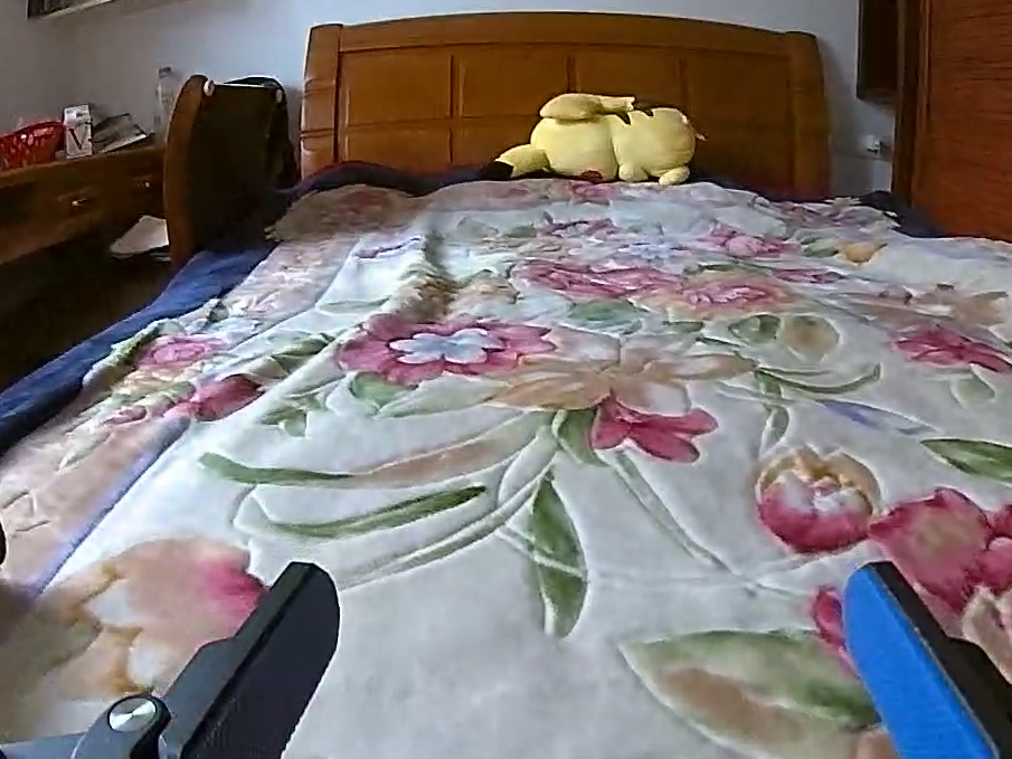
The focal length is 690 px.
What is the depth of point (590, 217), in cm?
136.5
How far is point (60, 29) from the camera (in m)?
1.403
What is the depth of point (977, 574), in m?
0.334
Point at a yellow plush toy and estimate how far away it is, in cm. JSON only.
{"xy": [584, 131], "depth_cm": 152.7}
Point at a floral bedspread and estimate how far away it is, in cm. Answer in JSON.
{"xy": [590, 448], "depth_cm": 47.3}
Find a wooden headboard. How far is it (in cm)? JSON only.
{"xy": [428, 95], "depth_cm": 165.9}
